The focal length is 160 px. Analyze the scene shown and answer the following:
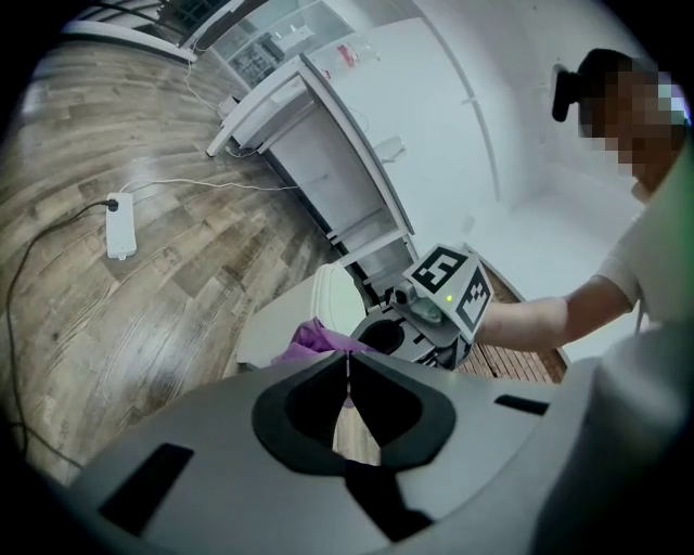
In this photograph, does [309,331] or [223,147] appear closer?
[309,331]

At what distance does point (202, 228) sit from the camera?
0.530 m

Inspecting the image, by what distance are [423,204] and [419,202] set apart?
5.9 cm

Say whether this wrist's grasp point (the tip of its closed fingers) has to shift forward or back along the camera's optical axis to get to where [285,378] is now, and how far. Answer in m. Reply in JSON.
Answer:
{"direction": "back", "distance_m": 0.046}

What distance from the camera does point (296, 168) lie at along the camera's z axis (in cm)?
140.5

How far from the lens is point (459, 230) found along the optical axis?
5.821 feet

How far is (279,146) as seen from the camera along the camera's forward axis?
127.0 centimetres

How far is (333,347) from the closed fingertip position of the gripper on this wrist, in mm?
58

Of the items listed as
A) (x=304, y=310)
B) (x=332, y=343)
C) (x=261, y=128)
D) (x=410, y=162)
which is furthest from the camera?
(x=410, y=162)

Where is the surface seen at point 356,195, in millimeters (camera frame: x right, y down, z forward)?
(97, -764, 1579)

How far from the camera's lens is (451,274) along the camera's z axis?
5.66 inches

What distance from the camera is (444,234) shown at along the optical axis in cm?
180.7

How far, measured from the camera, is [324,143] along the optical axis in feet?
4.163

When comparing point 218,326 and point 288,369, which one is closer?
point 288,369

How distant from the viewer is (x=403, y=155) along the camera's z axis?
0.931 m

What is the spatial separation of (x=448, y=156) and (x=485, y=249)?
1087 mm

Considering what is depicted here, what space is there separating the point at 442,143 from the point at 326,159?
116.0cm

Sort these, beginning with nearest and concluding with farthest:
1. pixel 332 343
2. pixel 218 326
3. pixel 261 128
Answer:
pixel 332 343 → pixel 218 326 → pixel 261 128

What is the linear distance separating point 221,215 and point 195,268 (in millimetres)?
327

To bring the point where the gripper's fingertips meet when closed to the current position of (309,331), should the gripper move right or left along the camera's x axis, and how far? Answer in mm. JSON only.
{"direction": "left", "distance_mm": 48}

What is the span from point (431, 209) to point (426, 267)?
5.955 feet

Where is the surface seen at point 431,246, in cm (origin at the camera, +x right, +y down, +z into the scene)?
(104.6, -30.2, 189.6)

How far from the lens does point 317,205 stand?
163.5 centimetres

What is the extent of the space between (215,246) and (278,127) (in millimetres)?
1261

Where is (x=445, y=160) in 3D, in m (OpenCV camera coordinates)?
(1.001, -1.120, 1.340)

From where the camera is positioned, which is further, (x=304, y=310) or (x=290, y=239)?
(x=290, y=239)

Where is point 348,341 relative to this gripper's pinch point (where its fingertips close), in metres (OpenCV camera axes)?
(-0.006, 0.024, 0.060)
